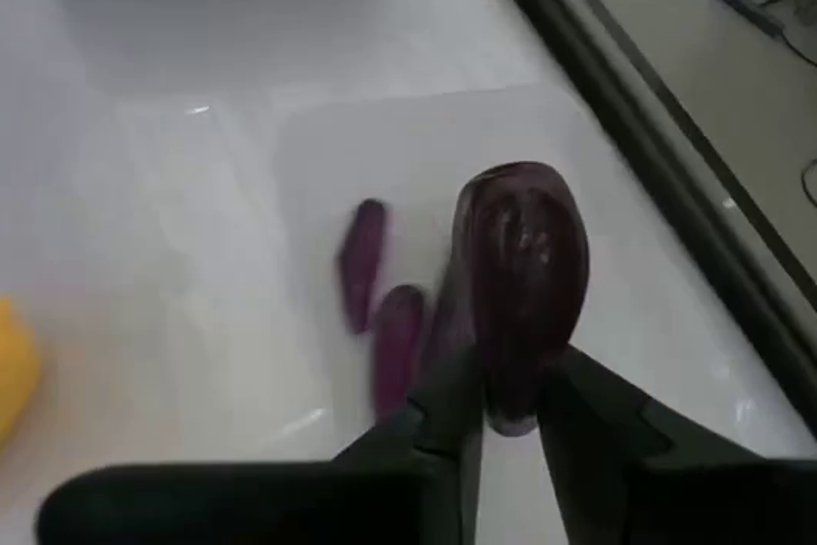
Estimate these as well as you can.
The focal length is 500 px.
physical length of the dark purple eggplant at (358, 259) - 5.4 cm
camera proximity the yellow fruit vs the dark purple eggplant at (358, 259) - the yellow fruit
the dark purple eggplant at (358, 259)_width - 1.8 cm
